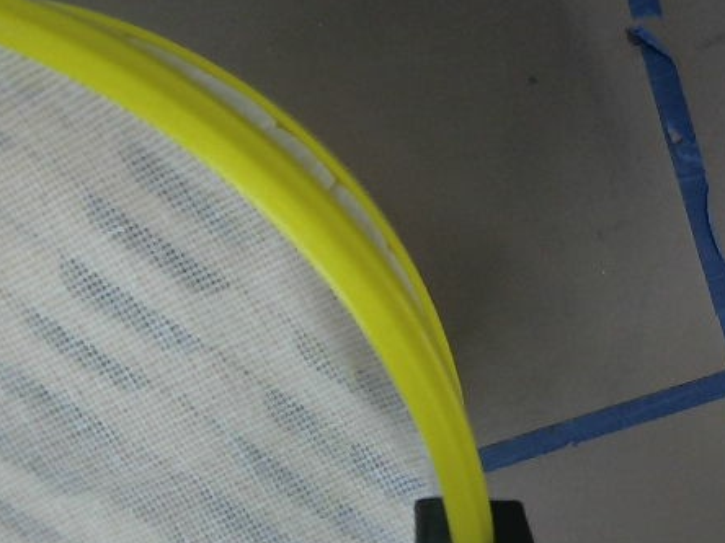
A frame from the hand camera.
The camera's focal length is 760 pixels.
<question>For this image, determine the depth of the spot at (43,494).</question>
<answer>around 175 mm</answer>
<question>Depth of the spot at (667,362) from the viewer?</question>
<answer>around 270 mm</answer>
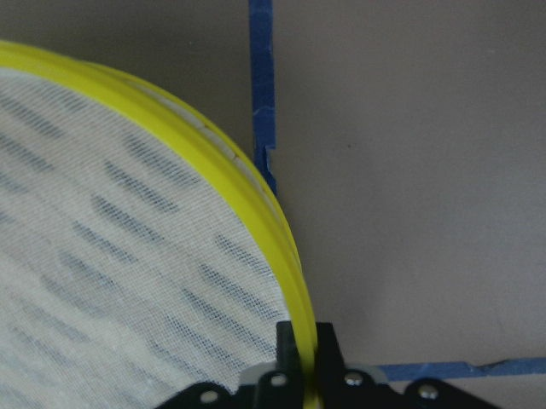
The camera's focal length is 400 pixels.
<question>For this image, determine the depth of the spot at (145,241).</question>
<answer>around 164 mm</answer>
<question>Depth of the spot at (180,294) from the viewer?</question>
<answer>around 168 mm</answer>
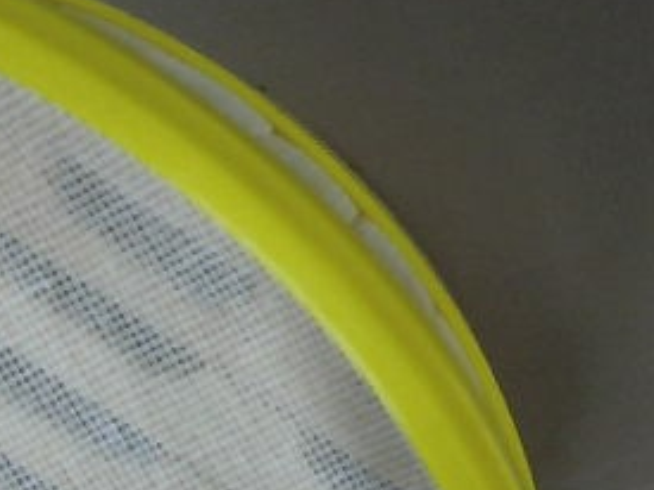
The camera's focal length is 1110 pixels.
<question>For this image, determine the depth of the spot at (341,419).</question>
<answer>around 159 mm</answer>
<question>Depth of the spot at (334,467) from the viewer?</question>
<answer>around 160 mm</answer>
